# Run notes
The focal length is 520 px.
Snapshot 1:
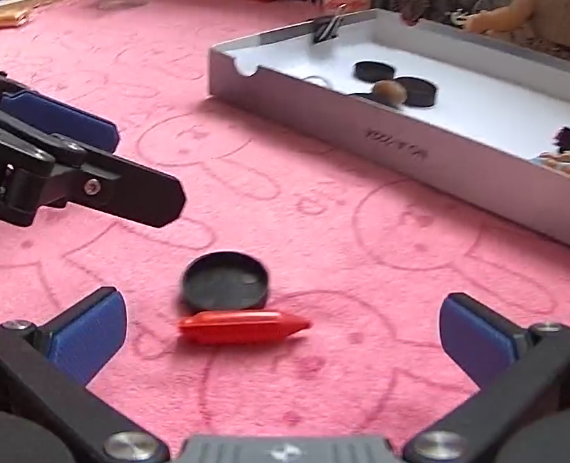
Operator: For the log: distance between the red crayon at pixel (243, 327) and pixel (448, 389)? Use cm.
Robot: 7.4 centimeters.
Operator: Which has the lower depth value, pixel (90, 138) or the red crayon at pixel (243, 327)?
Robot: The red crayon at pixel (243, 327).
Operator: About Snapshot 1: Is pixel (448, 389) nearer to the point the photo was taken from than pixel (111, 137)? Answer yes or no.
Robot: Yes.
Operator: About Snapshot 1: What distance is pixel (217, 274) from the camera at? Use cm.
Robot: 20.6 centimeters.
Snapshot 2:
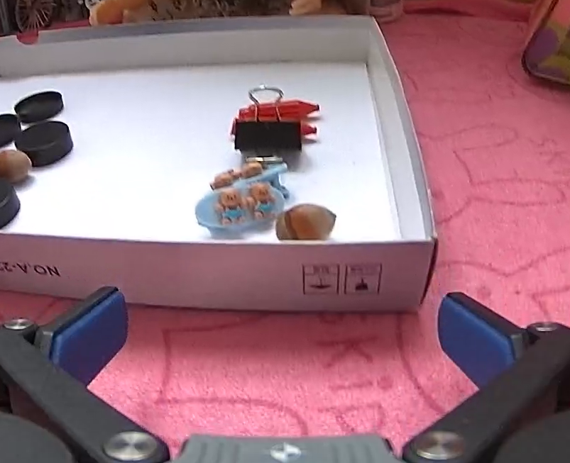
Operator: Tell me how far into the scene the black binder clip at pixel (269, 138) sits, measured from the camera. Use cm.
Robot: 25.8 centimeters.
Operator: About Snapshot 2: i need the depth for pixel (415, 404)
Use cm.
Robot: 16.2 centimeters.
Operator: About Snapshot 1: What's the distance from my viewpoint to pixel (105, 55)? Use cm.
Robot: 43.5 centimeters.
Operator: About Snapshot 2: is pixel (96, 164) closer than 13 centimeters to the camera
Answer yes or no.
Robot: No.
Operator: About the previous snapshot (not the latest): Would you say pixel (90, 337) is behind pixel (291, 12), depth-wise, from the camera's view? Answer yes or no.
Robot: No.
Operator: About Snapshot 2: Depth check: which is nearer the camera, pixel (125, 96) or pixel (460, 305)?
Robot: Pixel (460, 305).
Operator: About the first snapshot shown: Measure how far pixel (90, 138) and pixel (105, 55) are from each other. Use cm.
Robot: 26.1 centimeters.
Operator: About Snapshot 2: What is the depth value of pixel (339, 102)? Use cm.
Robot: 31.1 centimeters.
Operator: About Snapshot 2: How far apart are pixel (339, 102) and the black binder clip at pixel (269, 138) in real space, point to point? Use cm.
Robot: 7.4 centimeters.
